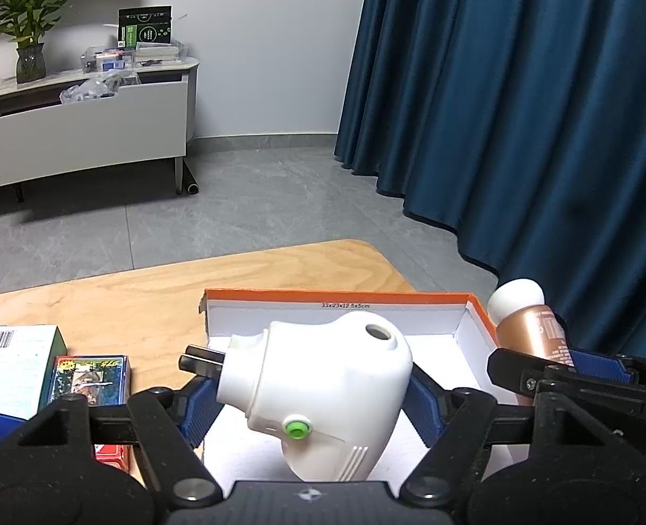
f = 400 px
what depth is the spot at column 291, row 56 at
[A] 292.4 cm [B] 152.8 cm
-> [B] 152.8 cm
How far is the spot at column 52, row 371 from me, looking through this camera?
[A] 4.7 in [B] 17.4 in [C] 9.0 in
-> [C] 9.0 in
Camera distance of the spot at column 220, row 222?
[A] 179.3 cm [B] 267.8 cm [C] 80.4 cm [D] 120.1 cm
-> [D] 120.1 cm
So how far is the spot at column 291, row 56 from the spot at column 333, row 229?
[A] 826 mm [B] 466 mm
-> [A] 826 mm
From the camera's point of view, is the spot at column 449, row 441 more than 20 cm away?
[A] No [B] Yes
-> [A] No
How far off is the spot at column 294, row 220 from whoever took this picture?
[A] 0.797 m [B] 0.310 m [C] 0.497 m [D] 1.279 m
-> [D] 1.279 m
